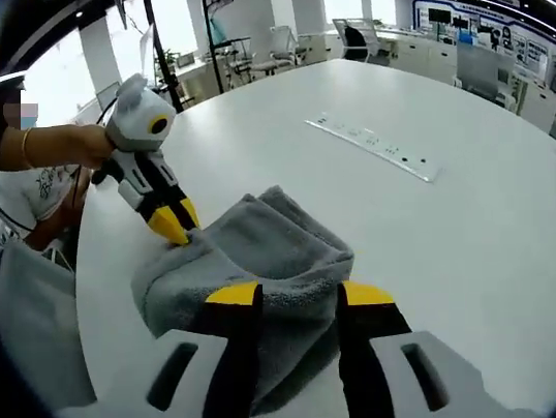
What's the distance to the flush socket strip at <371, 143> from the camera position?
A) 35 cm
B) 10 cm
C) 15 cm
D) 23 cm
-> A
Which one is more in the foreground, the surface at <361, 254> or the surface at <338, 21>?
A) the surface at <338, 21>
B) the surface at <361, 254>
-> B
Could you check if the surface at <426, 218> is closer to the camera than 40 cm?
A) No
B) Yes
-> B
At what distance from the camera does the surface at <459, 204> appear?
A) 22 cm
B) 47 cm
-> A
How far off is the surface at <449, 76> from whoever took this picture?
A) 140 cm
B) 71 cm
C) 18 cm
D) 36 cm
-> A
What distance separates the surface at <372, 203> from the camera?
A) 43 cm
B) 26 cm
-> B
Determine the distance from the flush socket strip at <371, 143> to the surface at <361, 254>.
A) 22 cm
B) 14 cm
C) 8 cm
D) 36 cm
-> A
